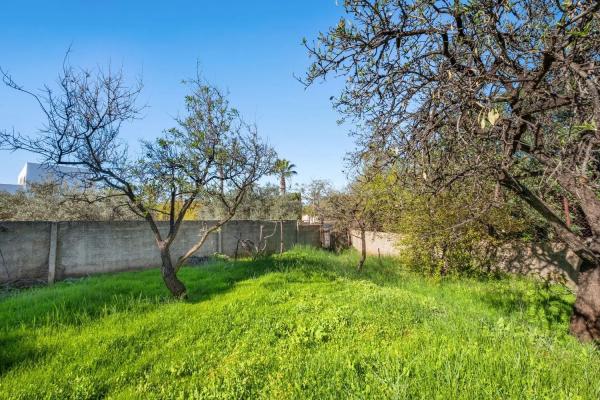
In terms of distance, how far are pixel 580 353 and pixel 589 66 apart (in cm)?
334

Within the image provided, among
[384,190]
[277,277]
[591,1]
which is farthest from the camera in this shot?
[277,277]

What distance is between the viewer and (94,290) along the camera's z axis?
5.79 metres

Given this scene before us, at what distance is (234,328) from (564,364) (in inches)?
152

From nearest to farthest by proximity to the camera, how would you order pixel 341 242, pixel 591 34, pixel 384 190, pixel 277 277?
1. pixel 591 34
2. pixel 384 190
3. pixel 277 277
4. pixel 341 242

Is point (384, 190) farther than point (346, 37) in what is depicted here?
Yes

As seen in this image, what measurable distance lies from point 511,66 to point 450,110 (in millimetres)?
809

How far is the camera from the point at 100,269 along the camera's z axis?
28.5 ft

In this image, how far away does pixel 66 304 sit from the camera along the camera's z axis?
15.7ft

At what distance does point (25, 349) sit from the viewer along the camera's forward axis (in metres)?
3.36

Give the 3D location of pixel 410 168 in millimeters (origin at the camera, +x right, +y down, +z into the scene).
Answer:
(1650, -470, 4312)

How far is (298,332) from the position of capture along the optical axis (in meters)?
4.00

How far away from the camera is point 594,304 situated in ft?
13.7

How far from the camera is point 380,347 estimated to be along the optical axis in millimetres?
3459

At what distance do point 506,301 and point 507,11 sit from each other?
5543 millimetres

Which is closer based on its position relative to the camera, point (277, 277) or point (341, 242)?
point (277, 277)

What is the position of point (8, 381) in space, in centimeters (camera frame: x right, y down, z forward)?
(-280, 175, 278)

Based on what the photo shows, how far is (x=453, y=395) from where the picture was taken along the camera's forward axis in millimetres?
2414

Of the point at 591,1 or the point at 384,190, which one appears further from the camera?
the point at 384,190

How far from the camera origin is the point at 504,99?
130 inches

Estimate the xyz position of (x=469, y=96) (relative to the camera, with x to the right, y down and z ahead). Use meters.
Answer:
(1.91, -1.16, 3.25)

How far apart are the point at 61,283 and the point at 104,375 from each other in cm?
611

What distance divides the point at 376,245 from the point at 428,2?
11.5 meters
